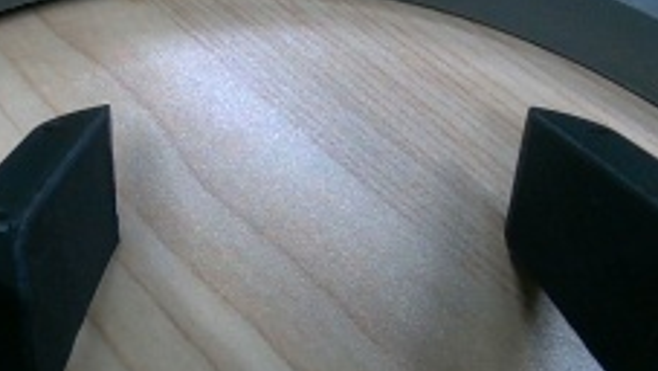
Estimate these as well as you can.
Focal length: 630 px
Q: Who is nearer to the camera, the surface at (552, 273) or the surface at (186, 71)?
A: the surface at (552, 273)
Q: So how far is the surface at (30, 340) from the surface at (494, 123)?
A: ~3.5 inches
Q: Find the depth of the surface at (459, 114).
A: ~4.7 inches
